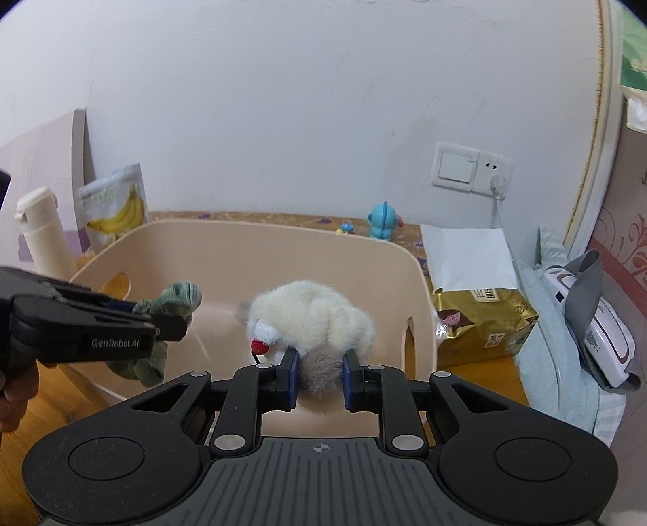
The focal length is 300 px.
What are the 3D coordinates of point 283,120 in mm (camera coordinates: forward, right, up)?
(491, -69, 300)

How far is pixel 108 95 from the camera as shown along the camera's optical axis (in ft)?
1.445

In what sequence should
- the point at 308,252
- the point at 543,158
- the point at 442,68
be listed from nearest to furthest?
the point at 308,252, the point at 442,68, the point at 543,158

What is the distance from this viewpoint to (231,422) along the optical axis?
0.210ft

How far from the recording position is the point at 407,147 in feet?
1.660

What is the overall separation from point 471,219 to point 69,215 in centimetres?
91.5

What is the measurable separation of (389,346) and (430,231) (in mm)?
137

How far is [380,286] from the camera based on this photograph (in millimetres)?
284

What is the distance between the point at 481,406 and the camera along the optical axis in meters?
0.073

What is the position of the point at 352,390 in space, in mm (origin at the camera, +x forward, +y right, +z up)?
(97, 10, -36)

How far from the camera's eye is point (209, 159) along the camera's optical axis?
541mm

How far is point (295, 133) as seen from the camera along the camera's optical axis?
1.662ft

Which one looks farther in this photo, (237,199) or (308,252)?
(237,199)

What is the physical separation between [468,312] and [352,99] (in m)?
0.412

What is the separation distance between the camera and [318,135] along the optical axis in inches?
19.92

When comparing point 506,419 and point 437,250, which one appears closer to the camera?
point 506,419

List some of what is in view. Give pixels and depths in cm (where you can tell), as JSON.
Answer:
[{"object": "white bottle", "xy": [43, 231]}, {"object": "fluffy white toy animal", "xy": [320, 312], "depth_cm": 14.5}]

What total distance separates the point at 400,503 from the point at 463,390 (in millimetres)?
51
